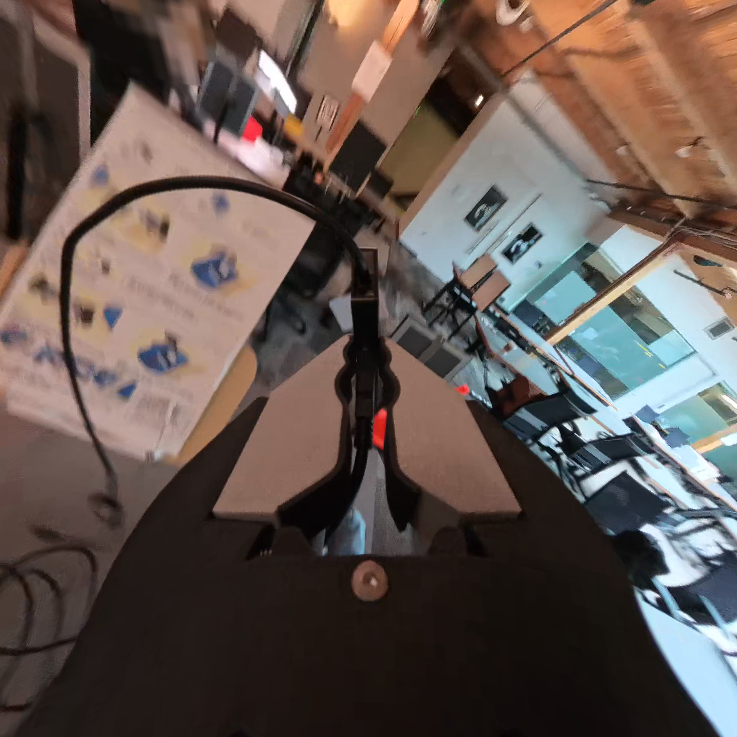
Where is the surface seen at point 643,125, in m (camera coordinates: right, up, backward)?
(3.442, 3.048, -3.875)

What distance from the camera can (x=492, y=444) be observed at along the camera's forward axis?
0.263 feet

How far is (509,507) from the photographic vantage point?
0.215 ft

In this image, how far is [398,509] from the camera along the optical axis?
0.249 ft

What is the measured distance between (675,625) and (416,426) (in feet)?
7.49

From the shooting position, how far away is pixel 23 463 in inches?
18.32

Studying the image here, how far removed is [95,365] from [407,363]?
0.54 meters

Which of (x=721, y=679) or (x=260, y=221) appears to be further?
(x=721, y=679)

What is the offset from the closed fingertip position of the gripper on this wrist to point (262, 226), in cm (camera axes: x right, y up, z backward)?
(-16.2, 20.3, -31.9)

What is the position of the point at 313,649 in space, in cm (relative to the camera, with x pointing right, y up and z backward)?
(-0.8, -3.9, -4.3)

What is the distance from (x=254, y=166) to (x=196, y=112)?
436mm

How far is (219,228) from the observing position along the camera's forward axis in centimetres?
46.2

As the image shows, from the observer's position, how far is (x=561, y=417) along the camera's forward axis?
2540mm

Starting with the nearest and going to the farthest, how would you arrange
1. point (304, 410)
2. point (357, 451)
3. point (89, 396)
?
point (304, 410)
point (357, 451)
point (89, 396)

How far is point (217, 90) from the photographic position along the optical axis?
154.3 cm

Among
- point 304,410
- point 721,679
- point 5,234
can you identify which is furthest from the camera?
point 721,679

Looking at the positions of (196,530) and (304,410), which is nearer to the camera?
(196,530)

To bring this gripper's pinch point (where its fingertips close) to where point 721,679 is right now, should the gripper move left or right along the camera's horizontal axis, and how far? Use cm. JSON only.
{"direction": "right", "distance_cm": 157.0}

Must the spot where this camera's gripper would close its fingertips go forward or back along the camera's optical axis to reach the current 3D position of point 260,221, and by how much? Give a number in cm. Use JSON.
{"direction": "forward", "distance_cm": 31.8}

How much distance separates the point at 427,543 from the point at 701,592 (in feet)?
10.80

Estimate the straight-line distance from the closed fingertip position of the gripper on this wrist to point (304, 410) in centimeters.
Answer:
7.0

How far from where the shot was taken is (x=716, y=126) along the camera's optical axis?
116.48 inches

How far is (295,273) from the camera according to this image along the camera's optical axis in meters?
1.97

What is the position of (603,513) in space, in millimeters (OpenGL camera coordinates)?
(1270, -781, -1668)

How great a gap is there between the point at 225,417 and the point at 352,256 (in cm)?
48.9

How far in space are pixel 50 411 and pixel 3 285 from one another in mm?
177

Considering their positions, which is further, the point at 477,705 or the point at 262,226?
the point at 262,226
